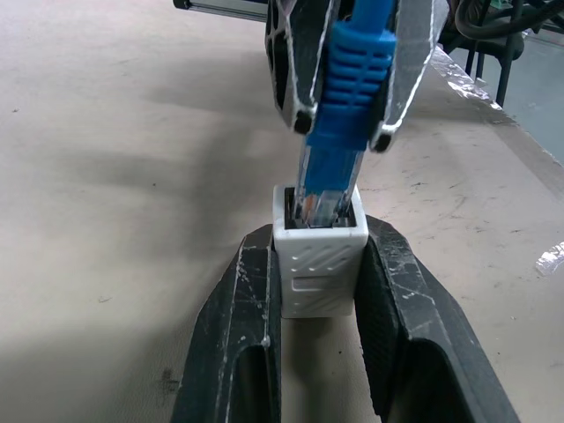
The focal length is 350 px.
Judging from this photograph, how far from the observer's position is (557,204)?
0.450ft

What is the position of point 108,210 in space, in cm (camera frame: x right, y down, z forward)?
(-5.4, -0.1, 10.8)

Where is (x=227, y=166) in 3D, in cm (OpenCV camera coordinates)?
(-2.0, -1.7, 12.8)

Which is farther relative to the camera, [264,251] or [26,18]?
[26,18]

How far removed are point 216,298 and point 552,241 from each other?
12.2 centimetres

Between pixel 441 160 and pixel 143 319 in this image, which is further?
pixel 441 160

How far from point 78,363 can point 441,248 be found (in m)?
0.107

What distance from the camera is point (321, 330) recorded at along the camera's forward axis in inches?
3.50

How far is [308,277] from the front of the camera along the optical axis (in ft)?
0.265

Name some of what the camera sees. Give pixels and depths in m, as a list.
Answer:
- white coupler (319, 261): 0.078 m

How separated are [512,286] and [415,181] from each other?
0.166 feet

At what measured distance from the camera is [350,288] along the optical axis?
0.084 m

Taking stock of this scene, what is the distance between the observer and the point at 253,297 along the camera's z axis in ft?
0.210

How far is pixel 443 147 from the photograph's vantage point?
15.7 centimetres

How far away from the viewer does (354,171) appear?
0.232 feet

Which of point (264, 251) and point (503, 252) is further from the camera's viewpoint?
point (503, 252)

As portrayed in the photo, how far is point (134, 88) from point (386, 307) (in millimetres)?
148

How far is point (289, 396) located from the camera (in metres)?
0.077
